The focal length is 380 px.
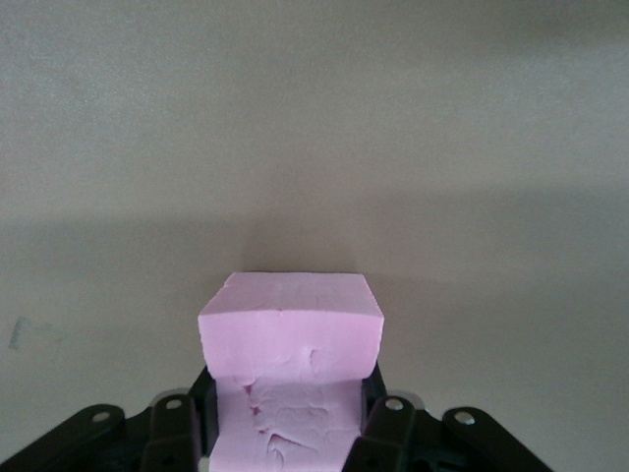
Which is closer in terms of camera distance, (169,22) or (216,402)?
(216,402)

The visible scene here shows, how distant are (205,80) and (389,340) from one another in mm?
153

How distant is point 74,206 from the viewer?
180 mm

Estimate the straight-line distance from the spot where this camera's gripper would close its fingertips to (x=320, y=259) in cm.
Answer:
5.9

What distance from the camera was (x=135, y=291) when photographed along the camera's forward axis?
190mm

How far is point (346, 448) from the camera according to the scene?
134mm

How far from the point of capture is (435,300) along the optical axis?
0.192 meters

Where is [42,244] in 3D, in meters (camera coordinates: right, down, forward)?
(-0.134, 0.002, 0.184)

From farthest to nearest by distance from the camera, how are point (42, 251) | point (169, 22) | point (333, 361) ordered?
point (42, 251) → point (169, 22) → point (333, 361)

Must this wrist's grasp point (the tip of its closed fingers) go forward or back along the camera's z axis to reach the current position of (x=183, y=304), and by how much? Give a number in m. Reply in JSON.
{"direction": "forward", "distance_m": 0.027}

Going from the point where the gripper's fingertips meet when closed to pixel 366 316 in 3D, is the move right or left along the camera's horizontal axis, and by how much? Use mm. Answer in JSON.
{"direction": "right", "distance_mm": 27}

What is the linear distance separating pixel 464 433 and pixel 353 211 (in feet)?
0.349

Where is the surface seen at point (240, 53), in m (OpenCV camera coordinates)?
(-0.034, -0.082, 0.166)

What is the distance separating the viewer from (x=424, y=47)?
0.166 meters

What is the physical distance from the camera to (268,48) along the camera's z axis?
0.165 metres

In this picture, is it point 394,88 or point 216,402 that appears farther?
point 394,88

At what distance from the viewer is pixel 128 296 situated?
190mm

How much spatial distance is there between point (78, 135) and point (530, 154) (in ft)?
0.686

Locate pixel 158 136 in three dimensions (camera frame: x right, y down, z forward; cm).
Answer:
(-7.3, -4.8, 17.3)

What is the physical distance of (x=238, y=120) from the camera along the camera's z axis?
172mm

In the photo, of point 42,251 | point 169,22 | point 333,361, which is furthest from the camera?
point 42,251

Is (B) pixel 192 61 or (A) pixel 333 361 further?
(B) pixel 192 61

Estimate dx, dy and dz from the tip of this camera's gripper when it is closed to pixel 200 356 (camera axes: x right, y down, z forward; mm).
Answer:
(-51, -2, 34)

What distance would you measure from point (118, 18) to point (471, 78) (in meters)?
0.156

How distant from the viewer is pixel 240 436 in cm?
13.4

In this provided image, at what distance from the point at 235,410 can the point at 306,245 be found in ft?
0.265
